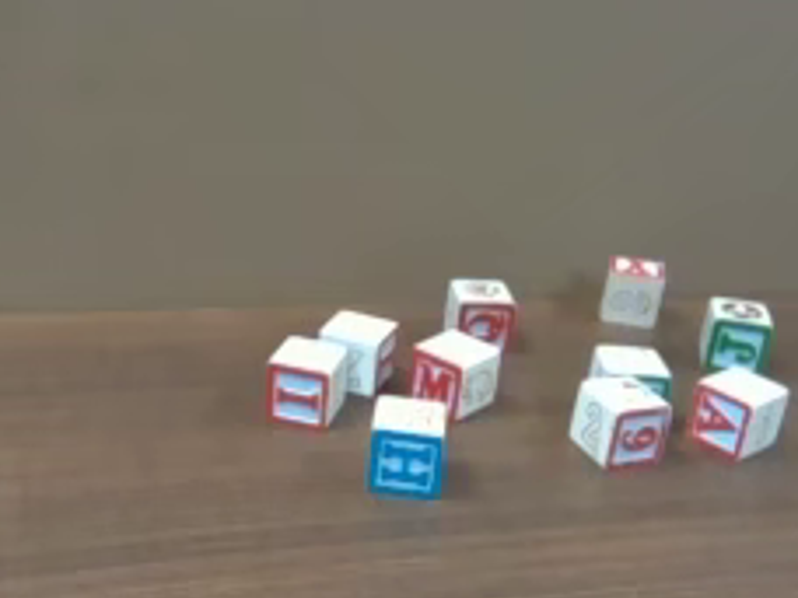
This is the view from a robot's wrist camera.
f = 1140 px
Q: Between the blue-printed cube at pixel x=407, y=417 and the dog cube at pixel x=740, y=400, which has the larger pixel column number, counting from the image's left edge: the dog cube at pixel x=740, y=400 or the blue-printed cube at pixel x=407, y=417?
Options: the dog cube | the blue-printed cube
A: the dog cube
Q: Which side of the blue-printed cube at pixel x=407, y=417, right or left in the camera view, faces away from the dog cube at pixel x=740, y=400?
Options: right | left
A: left
